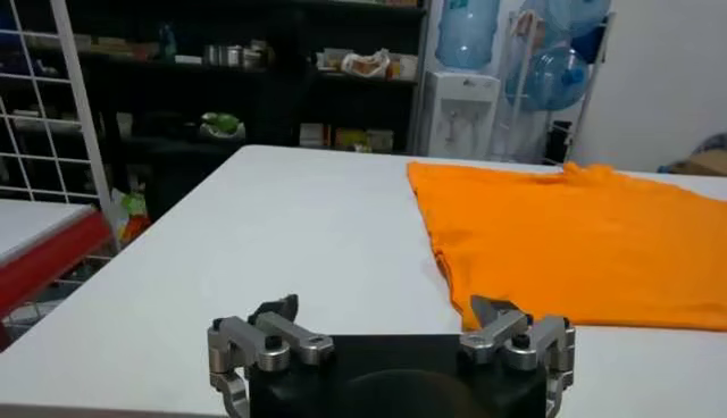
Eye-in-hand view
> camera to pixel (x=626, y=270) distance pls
Approx. 40.9 cm
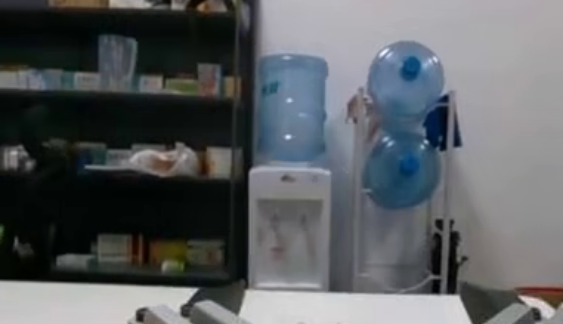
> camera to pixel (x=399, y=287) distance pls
Approx. 208.1 cm
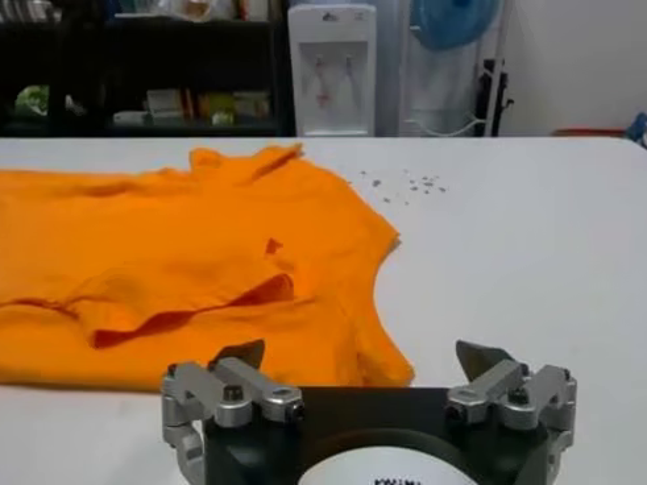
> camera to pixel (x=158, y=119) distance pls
Approx. 185.6 cm
